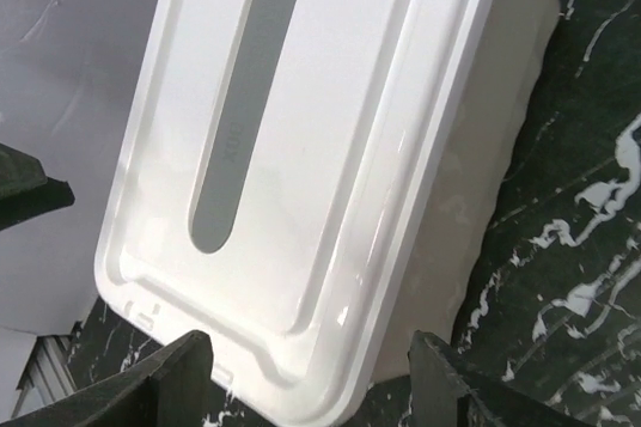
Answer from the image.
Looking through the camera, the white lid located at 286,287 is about 23 centimeters away.
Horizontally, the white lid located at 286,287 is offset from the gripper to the left.
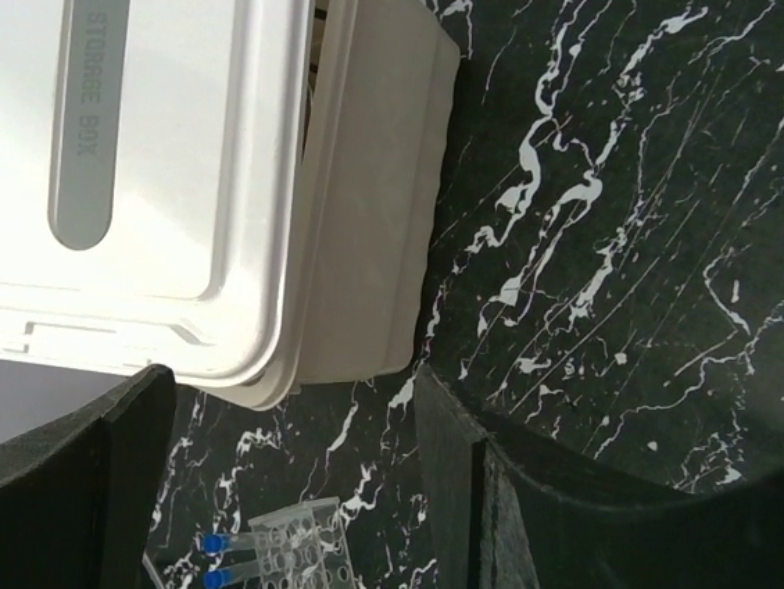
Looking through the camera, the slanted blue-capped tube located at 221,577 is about 44 centimeters away.
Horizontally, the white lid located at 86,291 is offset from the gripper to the left.
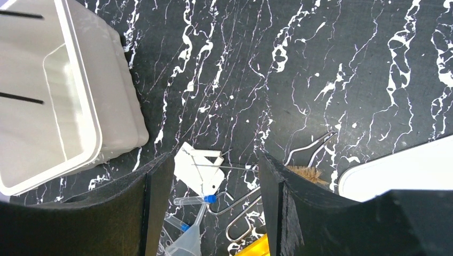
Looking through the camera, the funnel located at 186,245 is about 37 centimeters away.
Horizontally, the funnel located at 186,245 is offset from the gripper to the left.
